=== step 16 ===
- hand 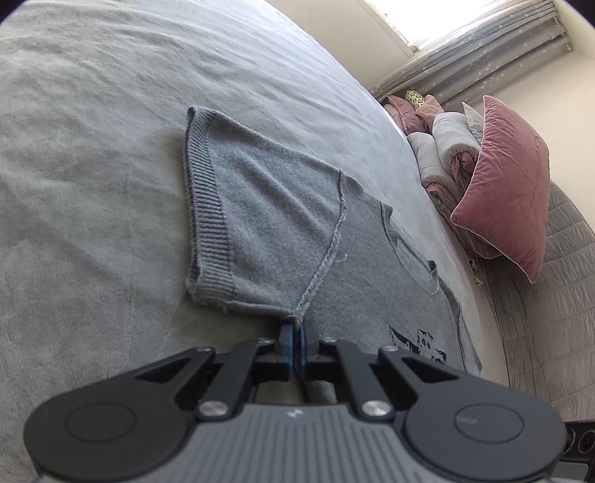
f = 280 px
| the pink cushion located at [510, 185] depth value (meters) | 0.663 |
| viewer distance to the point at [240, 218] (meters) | 0.161 |
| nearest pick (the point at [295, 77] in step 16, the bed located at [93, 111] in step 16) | bed located at [93, 111] in step 16 |
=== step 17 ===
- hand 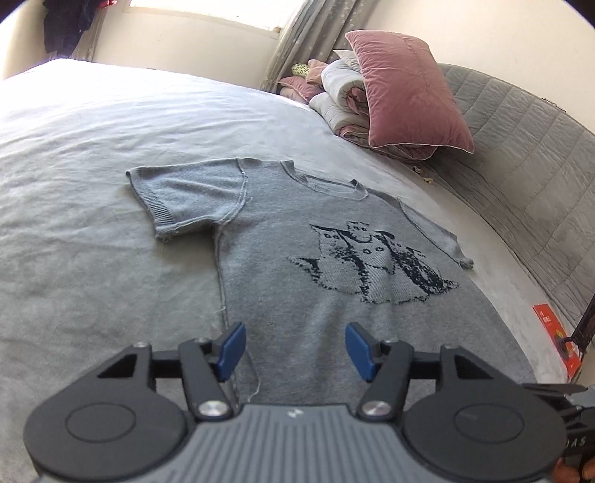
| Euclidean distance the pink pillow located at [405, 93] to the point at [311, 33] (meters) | 1.682 |
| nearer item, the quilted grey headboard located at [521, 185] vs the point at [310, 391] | point at [310, 391] |
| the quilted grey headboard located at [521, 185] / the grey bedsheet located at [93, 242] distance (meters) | 1.183 |
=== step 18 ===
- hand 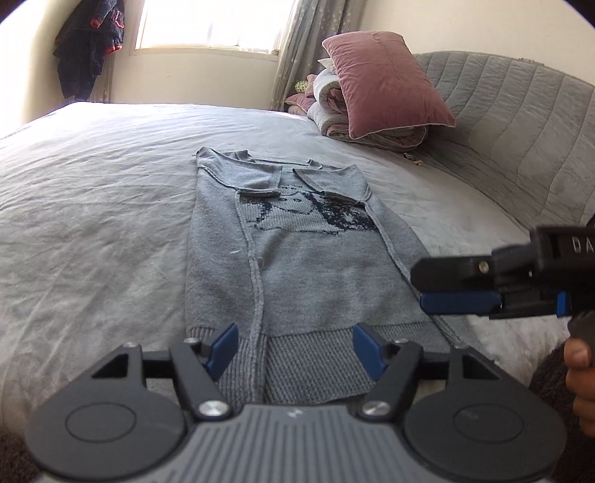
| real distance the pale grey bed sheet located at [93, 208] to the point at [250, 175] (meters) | 0.272 |
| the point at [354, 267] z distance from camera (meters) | 0.306 |
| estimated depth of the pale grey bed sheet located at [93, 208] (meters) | 0.296 |
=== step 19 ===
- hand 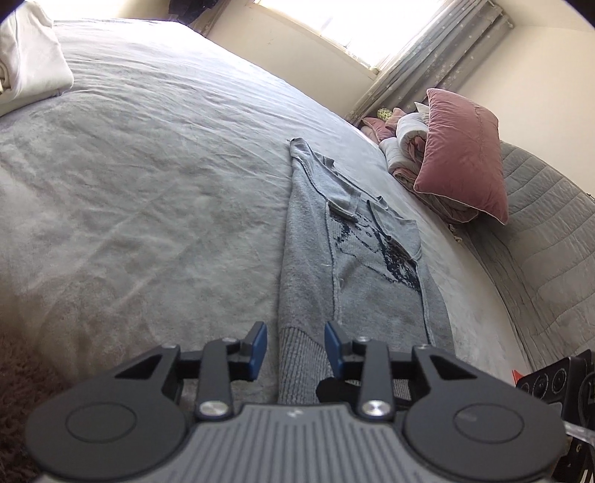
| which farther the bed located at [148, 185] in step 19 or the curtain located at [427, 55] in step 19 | curtain |
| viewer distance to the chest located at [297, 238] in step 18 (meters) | 0.332 |
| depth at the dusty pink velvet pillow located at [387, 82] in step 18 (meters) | 0.824 |
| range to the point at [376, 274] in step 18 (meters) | 0.302 |
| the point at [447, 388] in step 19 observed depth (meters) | 0.060 |
